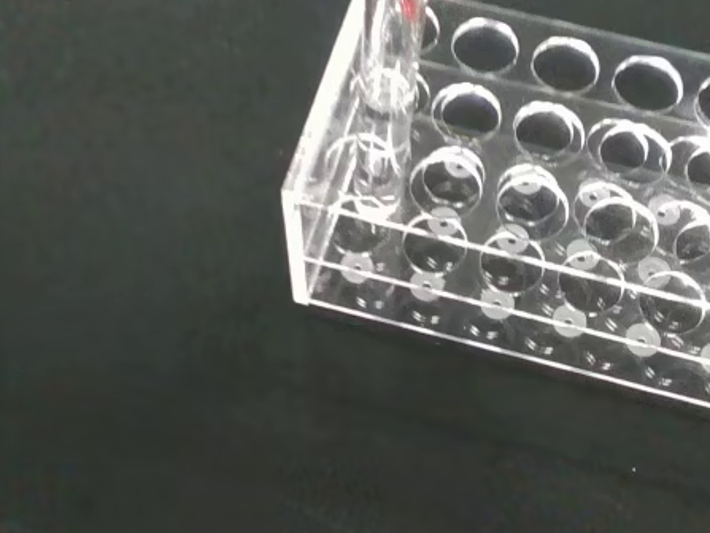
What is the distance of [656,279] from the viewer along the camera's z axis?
28.4 cm

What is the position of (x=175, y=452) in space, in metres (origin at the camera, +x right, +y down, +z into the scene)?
(-0.054, 0.056, 0.299)

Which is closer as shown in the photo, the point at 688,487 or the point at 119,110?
the point at 688,487

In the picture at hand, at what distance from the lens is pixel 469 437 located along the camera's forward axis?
11.88 inches

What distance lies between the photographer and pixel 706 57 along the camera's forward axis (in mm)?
275

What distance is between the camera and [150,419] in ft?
0.99

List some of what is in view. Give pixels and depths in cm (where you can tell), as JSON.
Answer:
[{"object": "tube", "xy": [394, 24], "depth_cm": 24.3}, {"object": "rack", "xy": [588, 278]}]

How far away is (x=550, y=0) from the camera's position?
375 mm

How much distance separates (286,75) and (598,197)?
0.13 metres

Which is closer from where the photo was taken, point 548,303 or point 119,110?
point 548,303

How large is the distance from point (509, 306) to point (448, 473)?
0.05m

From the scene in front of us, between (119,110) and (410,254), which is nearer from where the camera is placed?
(410,254)

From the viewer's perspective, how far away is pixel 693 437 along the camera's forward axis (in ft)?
0.99

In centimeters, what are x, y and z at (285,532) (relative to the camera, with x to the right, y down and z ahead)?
(-2.0, 7.8, 28.9)

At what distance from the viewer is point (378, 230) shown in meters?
0.30

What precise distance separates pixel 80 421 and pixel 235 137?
0.365 ft

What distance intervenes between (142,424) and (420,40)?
0.473ft

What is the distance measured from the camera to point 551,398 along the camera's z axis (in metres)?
0.31
